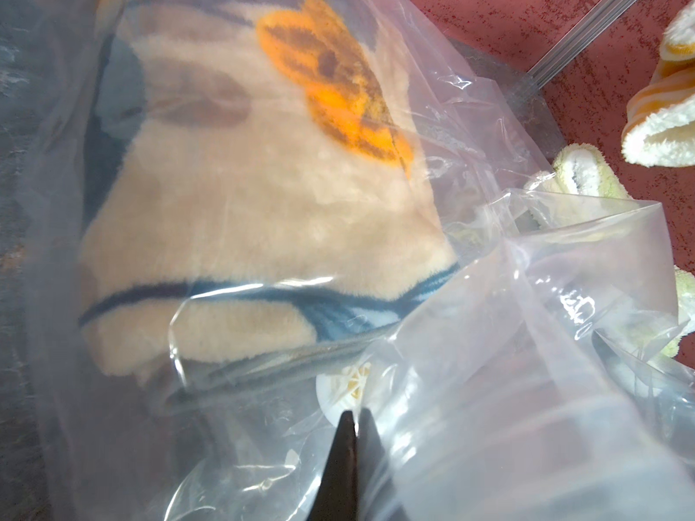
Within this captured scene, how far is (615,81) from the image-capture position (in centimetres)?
53.2

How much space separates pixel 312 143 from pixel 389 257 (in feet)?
0.17

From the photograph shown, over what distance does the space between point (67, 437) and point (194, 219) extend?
0.403ft

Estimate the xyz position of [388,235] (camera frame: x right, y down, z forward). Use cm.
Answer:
(1.8, -1.0, 12.4)

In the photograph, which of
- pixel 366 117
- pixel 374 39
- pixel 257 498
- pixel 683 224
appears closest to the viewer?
pixel 366 117

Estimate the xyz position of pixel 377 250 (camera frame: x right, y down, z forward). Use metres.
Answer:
(0.013, -0.004, 0.119)

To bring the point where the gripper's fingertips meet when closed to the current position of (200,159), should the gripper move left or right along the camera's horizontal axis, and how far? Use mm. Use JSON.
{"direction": "left", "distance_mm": 51}

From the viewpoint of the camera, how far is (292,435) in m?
0.17

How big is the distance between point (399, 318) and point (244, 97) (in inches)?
3.92

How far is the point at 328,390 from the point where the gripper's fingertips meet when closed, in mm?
90

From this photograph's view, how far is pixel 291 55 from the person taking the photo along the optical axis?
0.12 meters

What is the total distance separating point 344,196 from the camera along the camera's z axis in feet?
0.38

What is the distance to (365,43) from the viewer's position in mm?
171

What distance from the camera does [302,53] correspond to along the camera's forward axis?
0.13 meters

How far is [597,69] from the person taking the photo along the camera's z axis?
55.4 cm

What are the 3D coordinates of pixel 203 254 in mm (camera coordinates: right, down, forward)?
(-44, -2, 90)

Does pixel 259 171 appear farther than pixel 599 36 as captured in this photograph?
No

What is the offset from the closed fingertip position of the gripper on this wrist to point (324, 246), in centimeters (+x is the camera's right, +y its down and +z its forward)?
(-1.1, -5.4, 1.1)

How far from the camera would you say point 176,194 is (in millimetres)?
92

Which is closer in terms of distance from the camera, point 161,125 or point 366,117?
point 161,125

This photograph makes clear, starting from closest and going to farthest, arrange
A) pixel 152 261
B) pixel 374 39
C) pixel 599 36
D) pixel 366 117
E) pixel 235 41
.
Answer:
pixel 152 261, pixel 235 41, pixel 366 117, pixel 374 39, pixel 599 36

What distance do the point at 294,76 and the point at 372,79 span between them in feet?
0.17

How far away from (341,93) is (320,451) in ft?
0.60

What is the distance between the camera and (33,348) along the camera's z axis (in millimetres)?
139

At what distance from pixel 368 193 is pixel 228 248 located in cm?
6.0

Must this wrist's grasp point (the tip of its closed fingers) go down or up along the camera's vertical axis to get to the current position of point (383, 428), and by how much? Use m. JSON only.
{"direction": "down", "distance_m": 0.045}

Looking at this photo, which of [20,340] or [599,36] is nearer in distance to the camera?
[20,340]
